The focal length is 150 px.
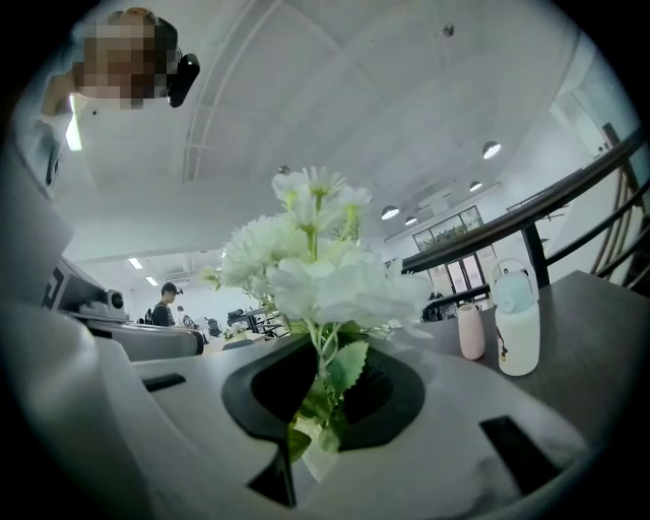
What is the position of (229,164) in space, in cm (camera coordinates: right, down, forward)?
(-175.8, -166.9, 223.1)

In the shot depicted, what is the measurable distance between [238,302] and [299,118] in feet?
20.600

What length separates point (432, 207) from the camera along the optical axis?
16.320ft

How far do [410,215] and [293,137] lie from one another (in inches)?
203.55

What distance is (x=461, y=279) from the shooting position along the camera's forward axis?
5459 millimetres

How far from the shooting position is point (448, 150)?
10.830ft

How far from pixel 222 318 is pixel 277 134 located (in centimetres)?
639.3

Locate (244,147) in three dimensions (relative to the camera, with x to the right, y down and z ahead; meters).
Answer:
(-1.419, -1.876, 2.118)

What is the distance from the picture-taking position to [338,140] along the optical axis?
2.663 meters

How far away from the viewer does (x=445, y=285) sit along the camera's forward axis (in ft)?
19.998

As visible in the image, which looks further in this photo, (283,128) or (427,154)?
(427,154)

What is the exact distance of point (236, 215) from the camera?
262.6 cm

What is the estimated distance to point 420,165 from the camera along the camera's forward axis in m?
3.803

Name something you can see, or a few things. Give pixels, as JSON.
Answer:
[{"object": "flowers", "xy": [316, 269]}, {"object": "green stems", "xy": [325, 361]}]

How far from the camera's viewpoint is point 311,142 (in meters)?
2.547

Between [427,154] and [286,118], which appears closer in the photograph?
[286,118]

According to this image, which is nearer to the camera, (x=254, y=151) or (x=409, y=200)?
(x=254, y=151)

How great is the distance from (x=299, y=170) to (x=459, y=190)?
18.498 ft
